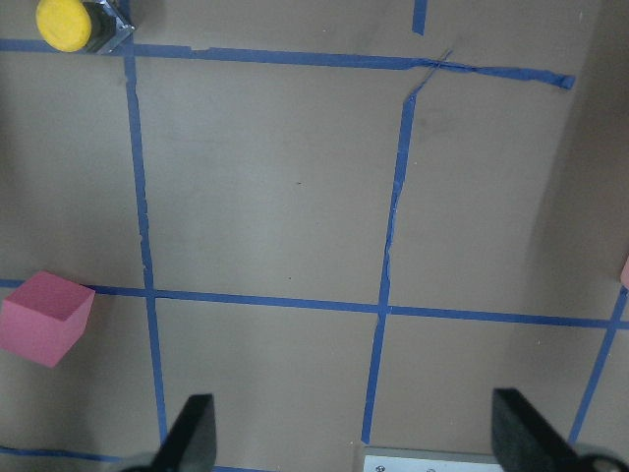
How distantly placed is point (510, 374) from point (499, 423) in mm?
395

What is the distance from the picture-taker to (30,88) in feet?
1.33

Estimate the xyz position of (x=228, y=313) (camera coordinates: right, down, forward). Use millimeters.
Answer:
(-92, 80, 481)

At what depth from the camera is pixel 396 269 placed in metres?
0.45

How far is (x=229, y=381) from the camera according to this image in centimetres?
51.4

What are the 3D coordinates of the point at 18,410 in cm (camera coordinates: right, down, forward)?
(-36.0, 21.0, 54.9)

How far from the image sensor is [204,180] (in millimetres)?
428

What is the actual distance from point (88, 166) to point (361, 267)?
277mm

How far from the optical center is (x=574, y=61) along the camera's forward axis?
1.226 feet

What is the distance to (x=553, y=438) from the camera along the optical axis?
114mm

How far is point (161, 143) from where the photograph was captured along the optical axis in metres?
0.42

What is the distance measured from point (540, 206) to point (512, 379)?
0.641 feet

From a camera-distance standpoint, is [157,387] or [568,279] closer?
[568,279]

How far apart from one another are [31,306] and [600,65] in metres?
0.54

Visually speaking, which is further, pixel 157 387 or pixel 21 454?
pixel 21 454

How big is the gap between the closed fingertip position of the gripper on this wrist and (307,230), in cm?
28.9

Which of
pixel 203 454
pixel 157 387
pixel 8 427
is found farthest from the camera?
pixel 8 427

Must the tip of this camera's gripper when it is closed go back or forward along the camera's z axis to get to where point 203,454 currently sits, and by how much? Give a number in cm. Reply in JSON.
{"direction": "back", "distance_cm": 2.8}

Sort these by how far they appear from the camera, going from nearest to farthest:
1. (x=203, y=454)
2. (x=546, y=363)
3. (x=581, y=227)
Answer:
(x=203, y=454)
(x=581, y=227)
(x=546, y=363)

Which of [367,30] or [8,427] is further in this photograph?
[8,427]

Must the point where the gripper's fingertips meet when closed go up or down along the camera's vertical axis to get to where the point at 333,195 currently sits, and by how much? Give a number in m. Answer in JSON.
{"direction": "up", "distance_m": 0.097}

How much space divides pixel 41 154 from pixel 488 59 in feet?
1.34

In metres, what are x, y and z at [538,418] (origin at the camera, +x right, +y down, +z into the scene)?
(0.061, 0.049, 0.124)

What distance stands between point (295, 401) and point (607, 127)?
0.41m

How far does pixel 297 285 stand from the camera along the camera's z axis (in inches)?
18.29

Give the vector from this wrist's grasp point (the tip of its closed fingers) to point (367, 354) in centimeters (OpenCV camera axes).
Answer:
(4.3, 6.8, 33.1)

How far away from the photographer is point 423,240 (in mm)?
439
